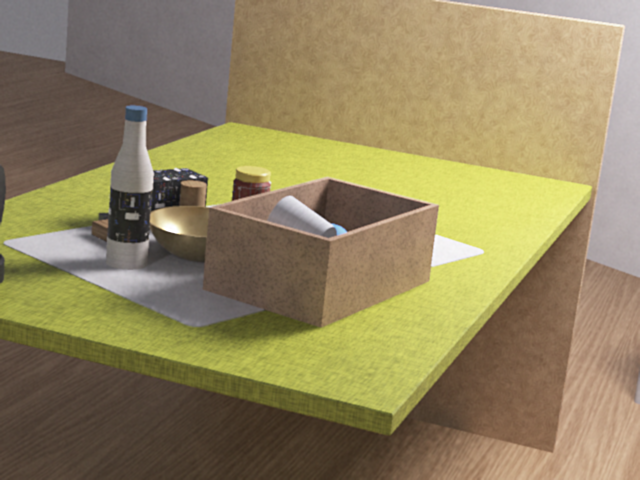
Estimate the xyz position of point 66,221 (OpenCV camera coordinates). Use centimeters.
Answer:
(-40.5, -3.0, 211.0)

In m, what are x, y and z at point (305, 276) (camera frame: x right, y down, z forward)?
(-0.019, 0.048, 1.748)

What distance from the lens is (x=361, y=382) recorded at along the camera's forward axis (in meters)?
1.584

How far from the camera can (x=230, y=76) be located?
2.985m

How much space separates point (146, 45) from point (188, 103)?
425 millimetres

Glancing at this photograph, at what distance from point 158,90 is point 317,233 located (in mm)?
4595

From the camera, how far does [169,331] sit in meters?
1.683

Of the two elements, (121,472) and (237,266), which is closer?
(237,266)

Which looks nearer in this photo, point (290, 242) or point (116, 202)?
point (290, 242)

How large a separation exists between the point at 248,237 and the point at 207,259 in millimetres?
81

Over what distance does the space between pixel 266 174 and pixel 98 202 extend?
306mm

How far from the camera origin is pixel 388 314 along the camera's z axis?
1.834 m

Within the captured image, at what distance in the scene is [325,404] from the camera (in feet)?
5.019

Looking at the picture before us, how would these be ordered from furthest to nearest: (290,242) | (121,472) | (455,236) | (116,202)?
(121,472), (455,236), (116,202), (290,242)

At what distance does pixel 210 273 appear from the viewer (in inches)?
72.32

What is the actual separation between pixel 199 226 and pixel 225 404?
1005 millimetres

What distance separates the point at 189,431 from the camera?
2831 mm

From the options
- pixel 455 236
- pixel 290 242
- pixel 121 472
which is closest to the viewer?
pixel 290 242

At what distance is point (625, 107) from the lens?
4.284 meters

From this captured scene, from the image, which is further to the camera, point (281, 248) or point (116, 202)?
point (116, 202)

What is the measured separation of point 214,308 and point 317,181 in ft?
1.102

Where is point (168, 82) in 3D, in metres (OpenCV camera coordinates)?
(-0.712, -0.740, 6.205)

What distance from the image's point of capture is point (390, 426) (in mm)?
1507
